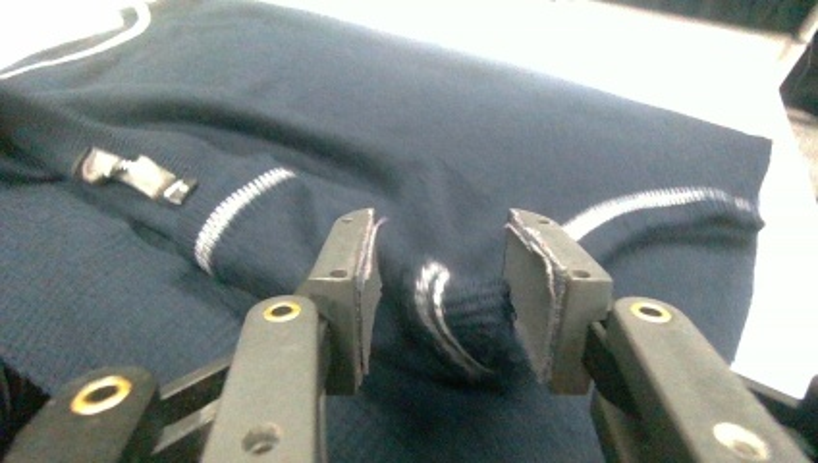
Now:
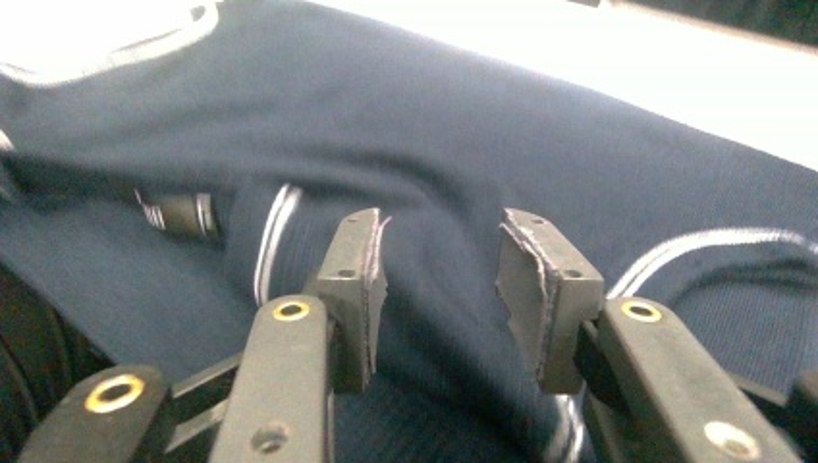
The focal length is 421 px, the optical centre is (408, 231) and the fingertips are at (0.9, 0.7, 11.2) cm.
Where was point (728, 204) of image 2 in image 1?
[657, 168]
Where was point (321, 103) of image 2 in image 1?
[254, 94]
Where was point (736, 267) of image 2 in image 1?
[663, 226]
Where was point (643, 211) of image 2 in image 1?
[571, 178]
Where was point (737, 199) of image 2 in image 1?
[666, 163]
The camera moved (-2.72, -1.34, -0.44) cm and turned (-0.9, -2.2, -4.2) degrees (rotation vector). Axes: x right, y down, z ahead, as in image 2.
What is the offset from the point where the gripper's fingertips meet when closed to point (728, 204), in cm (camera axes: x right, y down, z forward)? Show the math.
Match in image 1: (657, 168)
Lens distortion: small
Without the rotation = (657, 168) rotated by (0.9, 2.2, 4.2) degrees = (684, 179)
Parallax in x = 684 - 728 = -44 px
Pixels from centre = 684 - 408 = 276 px
Depth = (focal length * move right - pixels from centre * move ahead) / parallax = (421 * (-2.72) - 276 * (-0.44)) / (-44) = (-1145.12 - (-121.44)) / (-44) = -1023.68 / (-44) = 23.3 cm
Right of the camera: about 17.9 cm
Down from the camera: about -1.5 cm
From the fingertips = (right, down, depth) - fingertips = (17.9, -1.5, 23.3) - (0.9, 0.7, 11.2) = (17.0, -2.2, 12.1) cm
Between the fingers? no
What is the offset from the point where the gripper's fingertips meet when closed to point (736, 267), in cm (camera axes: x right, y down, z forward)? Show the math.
Match in image 1: (663, 226)
Lens distortion: small
Without the rotation = (663, 226) rotated by (0.9, 2.2, 4.2) degrees = (686, 239)
Parallax in x = 686 - 736 = -50 px
Pixels from centre = 686 - 408 = 278 px
Depth = (focal length * move right - pixels from centre * move ahead) / parallax = (421 * (-2.72) - 278 * (-0.44)) / (-50) = (-1145.12 - (-122.32)) / (-50) = -1022.8 / (-50) = 20.5 cm
Right of the camera: about 16.1 cm
Down from the camera: about 1.8 cm
From the fingertips = (right, down, depth) - fingertips = (16.1, 1.8, 20.5) - (0.9, 0.7, 11.2) = (15.2, 1.1, 9.3) cm
Between the fingers? no
